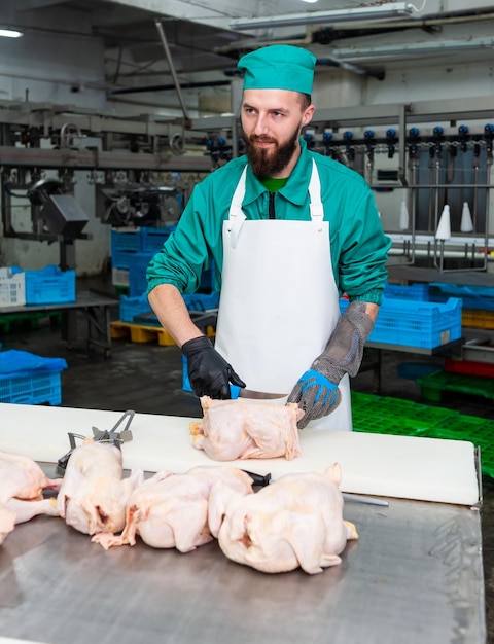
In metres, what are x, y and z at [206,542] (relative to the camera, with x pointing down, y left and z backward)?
(0.45, 0.08, -1.59)

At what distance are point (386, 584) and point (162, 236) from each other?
868 cm

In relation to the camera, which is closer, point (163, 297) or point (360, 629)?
point (360, 629)

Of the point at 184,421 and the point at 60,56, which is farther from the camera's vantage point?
the point at 60,56

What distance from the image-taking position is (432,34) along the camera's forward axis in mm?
9898

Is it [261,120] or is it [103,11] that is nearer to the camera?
[261,120]

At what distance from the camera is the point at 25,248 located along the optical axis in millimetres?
13414

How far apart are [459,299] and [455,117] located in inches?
52.8

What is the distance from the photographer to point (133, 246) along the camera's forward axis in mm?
10195

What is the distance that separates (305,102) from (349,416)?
109cm

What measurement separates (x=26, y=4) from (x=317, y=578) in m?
10.8

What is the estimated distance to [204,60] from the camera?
46.9ft

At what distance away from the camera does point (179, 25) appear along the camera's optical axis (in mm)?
11469

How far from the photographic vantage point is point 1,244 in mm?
13125

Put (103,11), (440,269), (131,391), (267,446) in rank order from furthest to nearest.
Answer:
1. (103,11)
2. (131,391)
3. (440,269)
4. (267,446)

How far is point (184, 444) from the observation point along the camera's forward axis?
211 cm

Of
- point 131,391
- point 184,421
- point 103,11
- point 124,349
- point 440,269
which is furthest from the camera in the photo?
point 103,11

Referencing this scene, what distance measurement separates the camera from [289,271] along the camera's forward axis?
2559mm

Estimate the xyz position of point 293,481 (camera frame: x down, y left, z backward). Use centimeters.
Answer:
(32, -9, -159)

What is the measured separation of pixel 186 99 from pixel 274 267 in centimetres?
1460

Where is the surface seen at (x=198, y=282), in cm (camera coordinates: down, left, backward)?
(-13, 16, -265)

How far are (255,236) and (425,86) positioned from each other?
30.5 ft

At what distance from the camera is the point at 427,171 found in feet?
26.9
